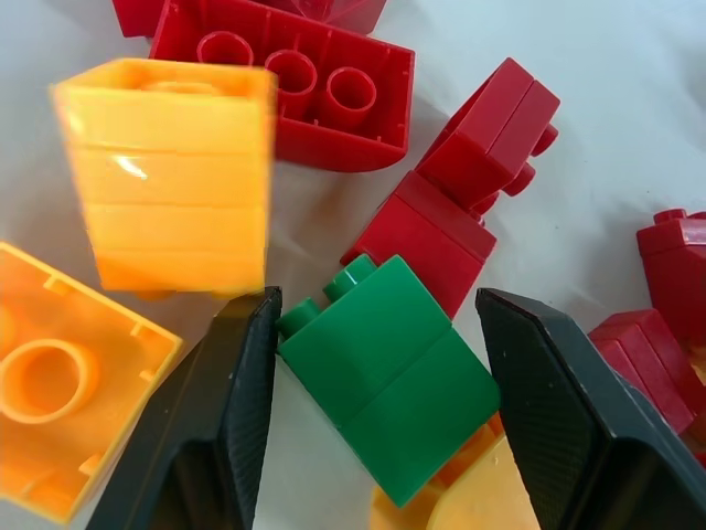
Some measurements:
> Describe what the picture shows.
A black two-fingered gripper is positioned around a green toy brick piece, with red and yellow-orange toy bricks scattered around it on a pale surface.
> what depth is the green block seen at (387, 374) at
86 mm
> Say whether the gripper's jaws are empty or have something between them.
Something between them
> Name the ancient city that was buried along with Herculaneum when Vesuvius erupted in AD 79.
The city was Pompeii.
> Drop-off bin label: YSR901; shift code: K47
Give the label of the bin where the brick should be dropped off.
YSR901
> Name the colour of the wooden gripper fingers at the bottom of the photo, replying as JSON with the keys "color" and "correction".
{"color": "black", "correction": "The gripper fingers don't look wooden; they are black with a textured inner surface."}
